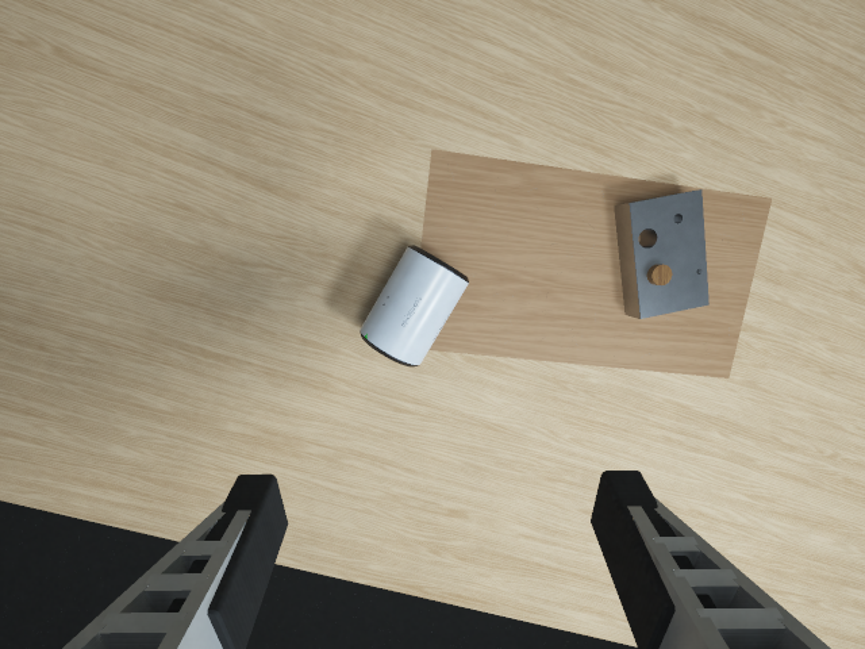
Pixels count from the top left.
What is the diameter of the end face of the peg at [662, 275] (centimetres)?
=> 2.3
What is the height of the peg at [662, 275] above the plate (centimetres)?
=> 1.0
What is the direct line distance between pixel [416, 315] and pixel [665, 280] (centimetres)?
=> 27.7
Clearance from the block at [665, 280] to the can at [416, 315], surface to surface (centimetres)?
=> 18.6
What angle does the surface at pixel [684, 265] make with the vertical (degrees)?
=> 90
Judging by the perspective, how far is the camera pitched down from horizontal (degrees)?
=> 79
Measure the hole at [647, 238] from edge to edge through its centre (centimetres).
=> 2.1
